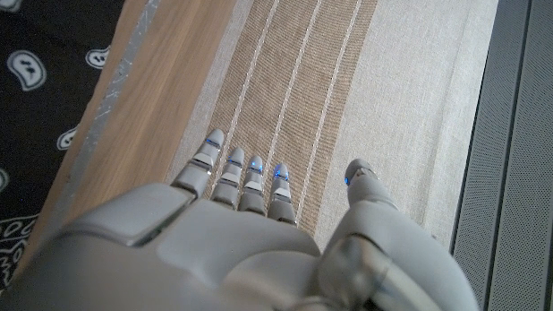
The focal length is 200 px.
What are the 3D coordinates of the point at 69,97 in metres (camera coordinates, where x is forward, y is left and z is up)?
(0.155, 0.156, 0.040)

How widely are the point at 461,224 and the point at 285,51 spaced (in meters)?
1.375

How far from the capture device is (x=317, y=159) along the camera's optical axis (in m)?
0.528

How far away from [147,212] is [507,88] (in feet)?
6.109

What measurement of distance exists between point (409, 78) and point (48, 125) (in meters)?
0.769

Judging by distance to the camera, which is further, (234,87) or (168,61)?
(234,87)

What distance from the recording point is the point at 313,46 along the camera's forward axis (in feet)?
1.845

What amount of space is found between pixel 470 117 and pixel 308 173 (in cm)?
60.1

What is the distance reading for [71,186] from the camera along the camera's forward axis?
19.7 cm

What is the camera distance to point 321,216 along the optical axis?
0.513 m

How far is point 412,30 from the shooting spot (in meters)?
0.639

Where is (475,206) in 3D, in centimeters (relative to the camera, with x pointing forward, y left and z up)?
(110.8, -114.3, -27.2)

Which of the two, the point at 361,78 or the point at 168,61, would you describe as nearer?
the point at 168,61

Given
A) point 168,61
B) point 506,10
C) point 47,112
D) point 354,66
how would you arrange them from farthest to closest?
point 506,10 > point 354,66 > point 168,61 > point 47,112

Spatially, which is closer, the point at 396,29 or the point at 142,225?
the point at 142,225

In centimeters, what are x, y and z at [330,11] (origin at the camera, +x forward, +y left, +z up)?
(58.6, -15.6, 38.1)

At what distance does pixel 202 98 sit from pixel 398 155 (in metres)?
0.561

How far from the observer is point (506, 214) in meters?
0.990

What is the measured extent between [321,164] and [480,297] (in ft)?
3.988

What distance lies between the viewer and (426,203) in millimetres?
585

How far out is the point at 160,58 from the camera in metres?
0.278

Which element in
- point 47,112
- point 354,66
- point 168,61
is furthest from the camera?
point 354,66

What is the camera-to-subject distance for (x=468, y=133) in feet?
2.129
